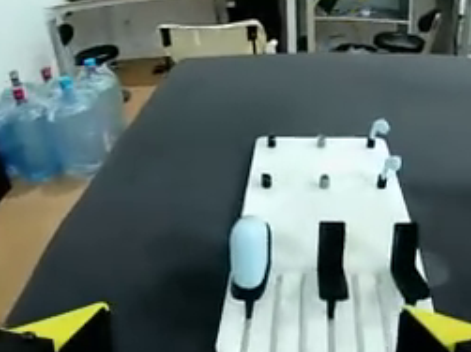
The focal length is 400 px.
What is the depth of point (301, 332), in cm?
25.9
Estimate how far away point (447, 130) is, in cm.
49.6
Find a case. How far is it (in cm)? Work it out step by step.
Position in the image: (252, 253)
Edges: (250, 216), (250, 302)
Span in pixels = 302 - 216 = 86 px
Real span ≈ 6.0 cm
Depth = focal length · real span / span in pixels = 400 · 6.0 / 86 = 27.9 cm
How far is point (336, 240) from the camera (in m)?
0.292
